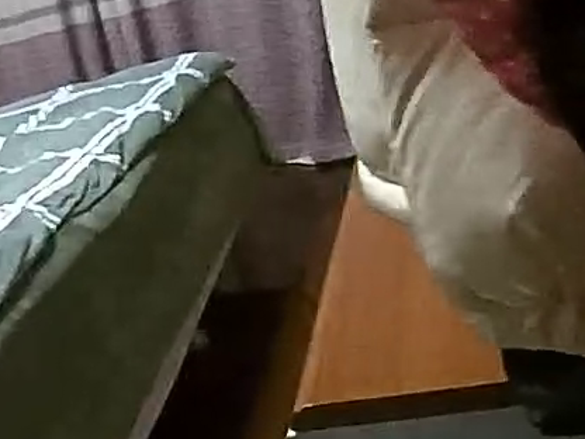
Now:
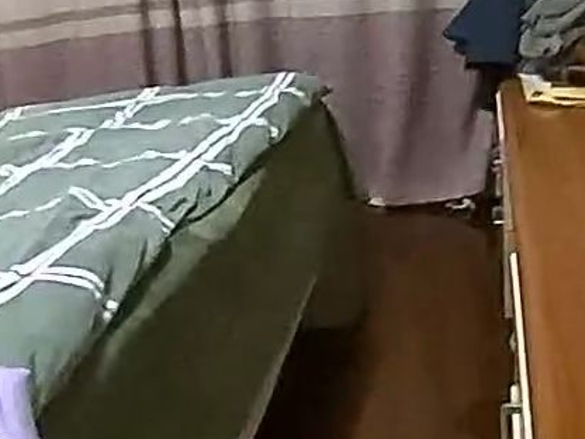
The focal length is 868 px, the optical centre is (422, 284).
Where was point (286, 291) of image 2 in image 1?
[191, 263]
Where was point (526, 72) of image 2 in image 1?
hidden
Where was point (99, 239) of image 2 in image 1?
out of view
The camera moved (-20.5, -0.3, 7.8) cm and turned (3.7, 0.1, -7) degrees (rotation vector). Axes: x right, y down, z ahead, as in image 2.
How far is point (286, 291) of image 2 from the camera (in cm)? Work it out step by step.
Match in image 1: (191, 263)
Lens distortion: too large to triangulate
Depth ≈ 159.5 cm
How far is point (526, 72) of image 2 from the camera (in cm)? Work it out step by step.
Match in image 1: hidden, so can't triangulate
Depth ≈ 206.8 cm
